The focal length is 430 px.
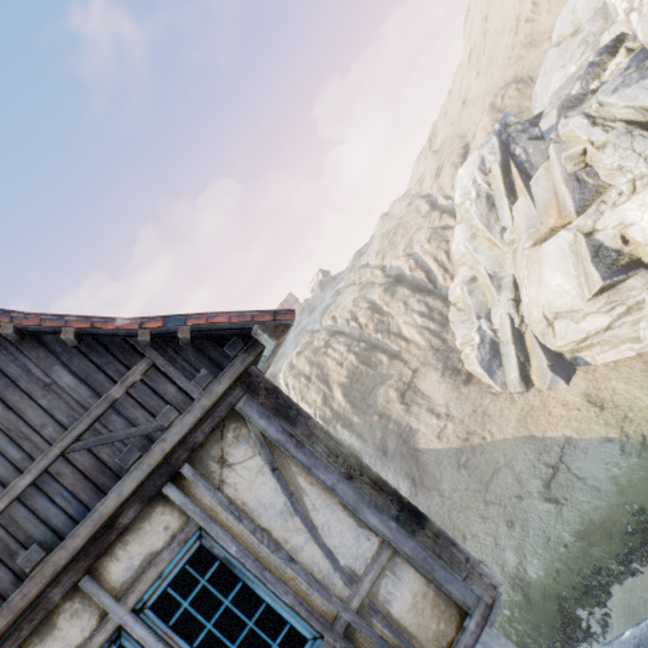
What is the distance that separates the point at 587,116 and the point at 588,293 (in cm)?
843

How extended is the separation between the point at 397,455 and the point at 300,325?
42.8 metres

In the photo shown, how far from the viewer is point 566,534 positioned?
1681 centimetres

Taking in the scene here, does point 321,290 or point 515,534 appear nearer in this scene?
point 515,534

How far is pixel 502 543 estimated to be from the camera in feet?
61.4

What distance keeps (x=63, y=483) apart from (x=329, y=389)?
35731 millimetres

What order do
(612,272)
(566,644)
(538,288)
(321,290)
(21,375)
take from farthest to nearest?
1. (321,290)
2. (538,288)
3. (612,272)
4. (566,644)
5. (21,375)

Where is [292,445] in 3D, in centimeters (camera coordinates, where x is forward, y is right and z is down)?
(376, -30, 109)

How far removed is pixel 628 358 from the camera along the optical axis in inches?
801

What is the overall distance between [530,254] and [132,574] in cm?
2663

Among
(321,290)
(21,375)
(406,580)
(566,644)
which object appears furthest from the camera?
(321,290)

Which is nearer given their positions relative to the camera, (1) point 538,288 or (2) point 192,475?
(2) point 192,475

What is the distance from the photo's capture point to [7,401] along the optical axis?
3.17 m

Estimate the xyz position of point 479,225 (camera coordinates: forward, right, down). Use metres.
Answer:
(29.81, 10.33, -6.52)

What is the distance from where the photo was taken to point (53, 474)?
3080mm

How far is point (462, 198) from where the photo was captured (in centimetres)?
3235

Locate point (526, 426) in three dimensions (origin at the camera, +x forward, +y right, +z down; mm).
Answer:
(22477, 10314, 5348)

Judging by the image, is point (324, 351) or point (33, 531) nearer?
point (33, 531)

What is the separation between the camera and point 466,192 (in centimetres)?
3176

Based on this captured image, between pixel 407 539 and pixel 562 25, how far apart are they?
39.6 meters

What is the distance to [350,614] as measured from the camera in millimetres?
3411

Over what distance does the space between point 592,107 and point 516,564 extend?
2096cm

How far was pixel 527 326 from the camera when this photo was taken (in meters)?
25.8
